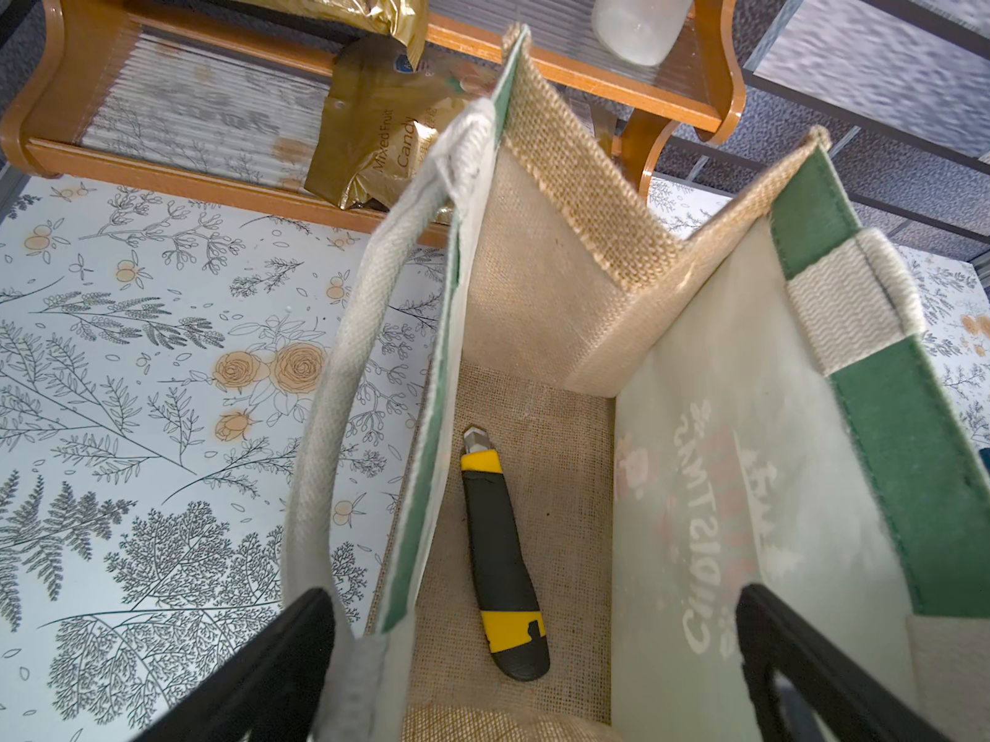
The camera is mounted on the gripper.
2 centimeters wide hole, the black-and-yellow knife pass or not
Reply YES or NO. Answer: NO
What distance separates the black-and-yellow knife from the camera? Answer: about 26.7 centimeters
